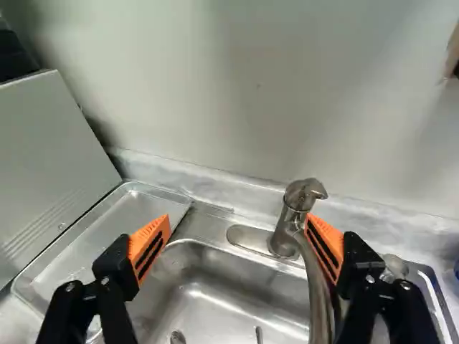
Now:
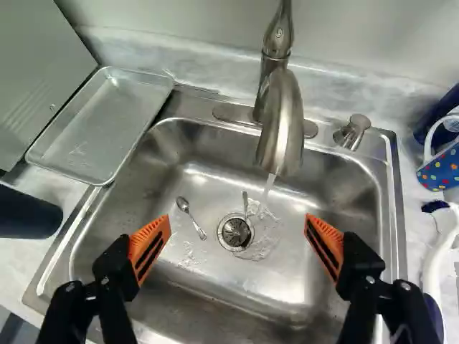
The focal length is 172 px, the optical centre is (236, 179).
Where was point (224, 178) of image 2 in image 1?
[234, 303]
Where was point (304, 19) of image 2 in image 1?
[318, 165]
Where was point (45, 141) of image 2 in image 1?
[41, 263]
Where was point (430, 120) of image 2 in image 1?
out of view
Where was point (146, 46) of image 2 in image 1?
[170, 170]
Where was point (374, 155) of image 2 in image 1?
hidden
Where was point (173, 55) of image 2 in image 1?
[193, 179]
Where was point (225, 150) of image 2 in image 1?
[237, 275]
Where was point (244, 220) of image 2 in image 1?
out of view
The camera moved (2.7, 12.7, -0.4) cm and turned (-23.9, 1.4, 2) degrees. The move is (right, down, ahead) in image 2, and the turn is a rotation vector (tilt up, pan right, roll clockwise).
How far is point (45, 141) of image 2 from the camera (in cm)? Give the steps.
Match in image 1: (41, 263)
Lens distortion: too large to triangulate
Depth by eye ~ 38.9 cm
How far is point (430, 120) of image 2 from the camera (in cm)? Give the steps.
Match in image 1: out of view, so can't triangulate
Depth by eye ~ 33.8 cm
